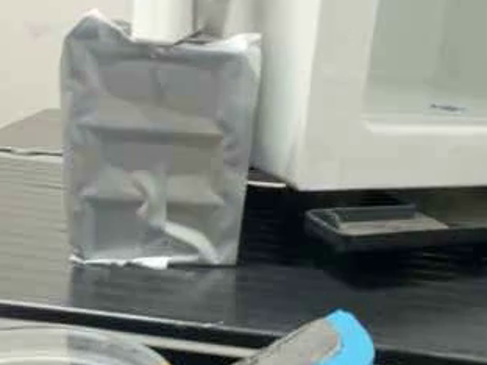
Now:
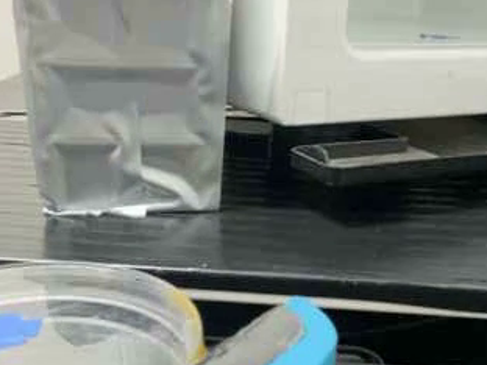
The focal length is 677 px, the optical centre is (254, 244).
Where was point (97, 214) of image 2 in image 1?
[121, 264]
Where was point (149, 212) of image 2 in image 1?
[169, 265]
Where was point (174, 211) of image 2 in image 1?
[193, 264]
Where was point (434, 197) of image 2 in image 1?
[438, 263]
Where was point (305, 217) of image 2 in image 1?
[315, 277]
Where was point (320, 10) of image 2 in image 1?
[339, 87]
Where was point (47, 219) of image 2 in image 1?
[73, 266]
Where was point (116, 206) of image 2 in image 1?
[139, 257]
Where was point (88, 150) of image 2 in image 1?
[117, 204]
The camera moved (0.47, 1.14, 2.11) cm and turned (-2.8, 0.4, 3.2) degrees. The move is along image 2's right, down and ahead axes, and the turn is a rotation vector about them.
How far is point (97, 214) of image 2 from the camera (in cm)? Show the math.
Same point in image 1: (121, 264)
Lens distortion: small
Corrected for the turn = (121, 264) rotated by (2.8, -0.4, -3.2) degrees = (117, 238)
Parallax in y = 238 − 214 = 24 px
Pixels from centre = 238 − 244 = -6 px
Depth = (focal length × move down − pixels from centre × move ahead) / parallax = (677 × 1.14 − (-6) × 2.11) / 24 = (771.78 − (-12.66)) / 24 = 784.44 / 24 = 32.7 cm
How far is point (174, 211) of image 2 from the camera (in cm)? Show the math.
Same point in image 1: (193, 264)
Lens distortion: small
Corrected for the turn = (193, 264) rotated by (2.8, -0.4, -3.2) degrees = (189, 234)
Parallax in y = 234 − 211 = 23 px
Pixels from centre = 234 − 244 = -10 px
Depth = (focal length × move down − pixels from centre × move ahead) / parallax = (677 × 1.14 − (-10) × 2.11) / 23 = (771.78 − (-21.1)) / 23 = 792.88 / 23 = 34.5 cm
